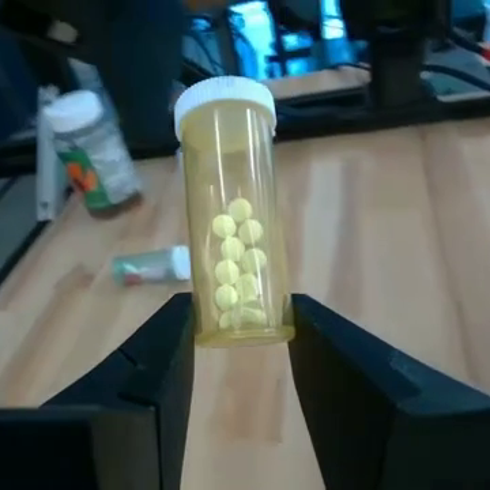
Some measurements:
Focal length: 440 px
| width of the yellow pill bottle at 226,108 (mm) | 21 |
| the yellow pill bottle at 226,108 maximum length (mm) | 61 |
